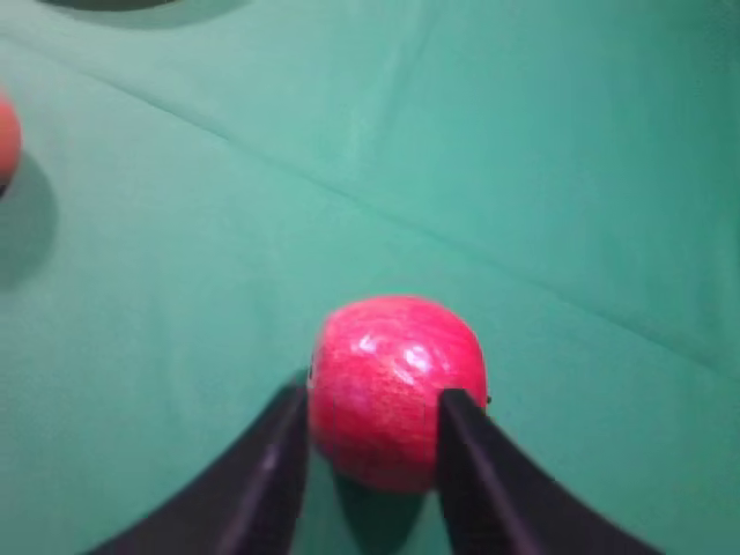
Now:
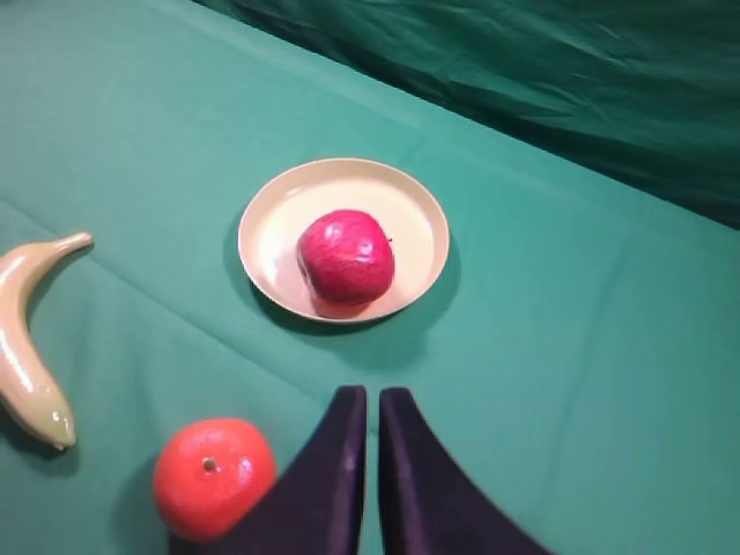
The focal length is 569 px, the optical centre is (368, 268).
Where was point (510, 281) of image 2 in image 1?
out of view
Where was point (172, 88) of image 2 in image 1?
out of view
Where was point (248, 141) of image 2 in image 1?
out of view
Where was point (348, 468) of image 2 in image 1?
on the gripper
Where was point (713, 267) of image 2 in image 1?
out of view
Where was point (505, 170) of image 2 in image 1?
out of view
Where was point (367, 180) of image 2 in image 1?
out of view
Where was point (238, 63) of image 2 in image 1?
out of view
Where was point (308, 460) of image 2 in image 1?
on the gripper
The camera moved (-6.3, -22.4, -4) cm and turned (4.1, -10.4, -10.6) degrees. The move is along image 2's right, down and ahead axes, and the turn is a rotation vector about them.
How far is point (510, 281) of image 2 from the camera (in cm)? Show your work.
Same point in image 1: out of view, so can't triangulate
Estimated depth ~ 48.1 cm
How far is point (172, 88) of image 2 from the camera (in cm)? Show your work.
Same point in image 1: out of view, so can't triangulate
Estimated depth ~ 57.2 cm
